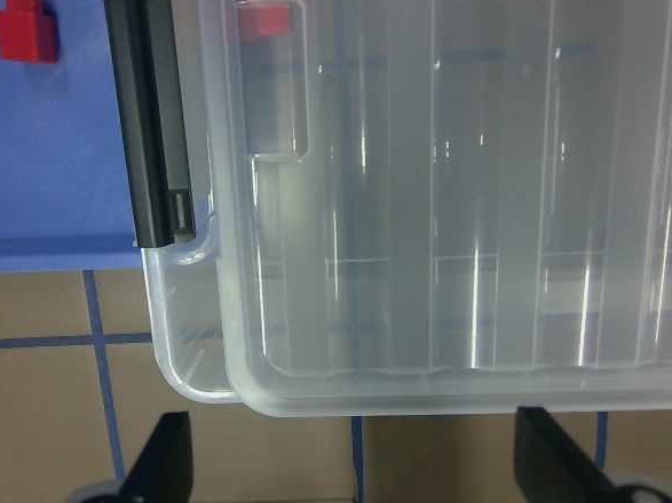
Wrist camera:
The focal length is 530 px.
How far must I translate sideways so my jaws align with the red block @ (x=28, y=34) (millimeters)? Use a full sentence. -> In the left-right direction, the red block @ (x=28, y=34) is displaced from the claw by 229 mm to the left.
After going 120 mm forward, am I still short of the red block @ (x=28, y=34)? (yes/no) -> yes
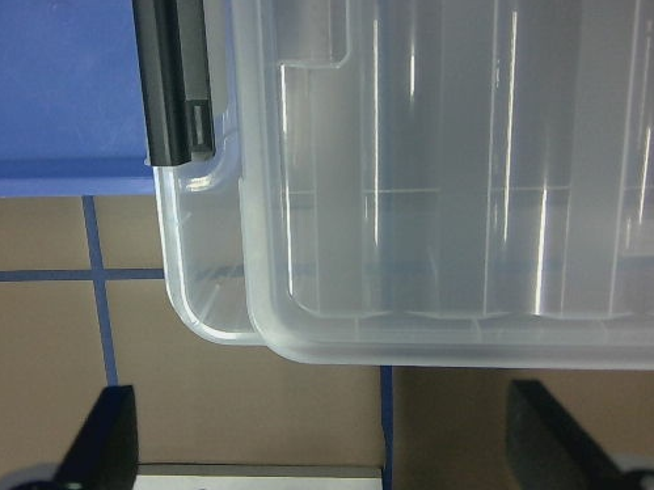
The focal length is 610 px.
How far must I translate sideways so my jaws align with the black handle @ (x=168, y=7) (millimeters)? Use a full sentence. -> In the left-right direction, the black handle @ (x=168, y=7) is displaced from the claw by 57 mm to the left.
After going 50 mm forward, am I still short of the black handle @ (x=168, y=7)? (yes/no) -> yes
